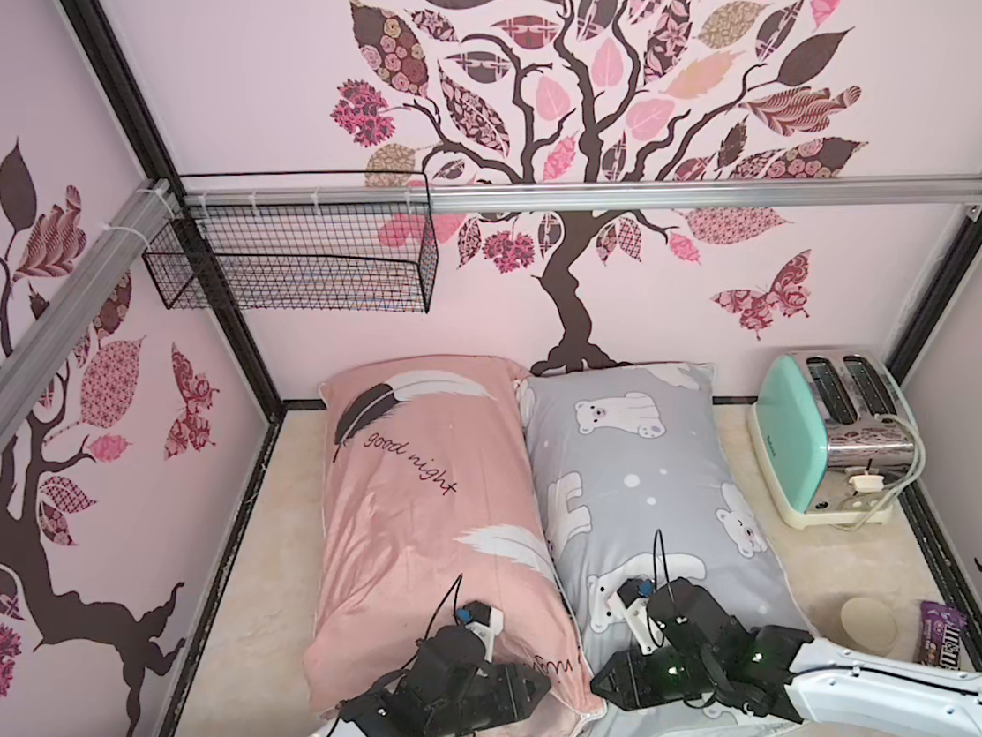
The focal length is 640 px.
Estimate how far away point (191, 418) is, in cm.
100.7
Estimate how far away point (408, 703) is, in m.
0.658
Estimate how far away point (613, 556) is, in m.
0.852
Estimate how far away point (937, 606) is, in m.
0.952
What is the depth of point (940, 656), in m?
0.894
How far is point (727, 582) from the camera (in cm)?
82.7
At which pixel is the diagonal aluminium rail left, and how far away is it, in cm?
(147, 214), 84.6 cm
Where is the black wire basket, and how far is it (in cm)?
(341, 245), 98.0 cm
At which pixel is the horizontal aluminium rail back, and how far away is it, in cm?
(318, 195), 92.7 cm
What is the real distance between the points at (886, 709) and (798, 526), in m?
0.539
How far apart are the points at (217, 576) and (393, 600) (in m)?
0.416
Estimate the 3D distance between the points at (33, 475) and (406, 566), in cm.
41.9
